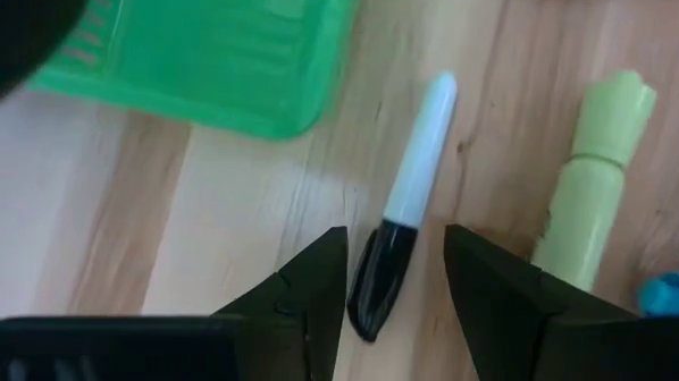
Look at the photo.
**Question:** Two claims: the white-barrelled marker near (417, 166) is to the left of the yellow-green marker near (591, 177), or the white-barrelled marker near (417, 166) is to the right of the yellow-green marker near (591, 177), from the camera's view. Which direction appears in the false claim: right or left? Format: JSON
**Answer:** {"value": "right"}

**Question:** If the white-barrelled marker near (417, 166) were turned to face away from the yellow-green marker near (591, 177), which way would it face in the image, left or right? Format: JSON
**Answer:** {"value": "left"}

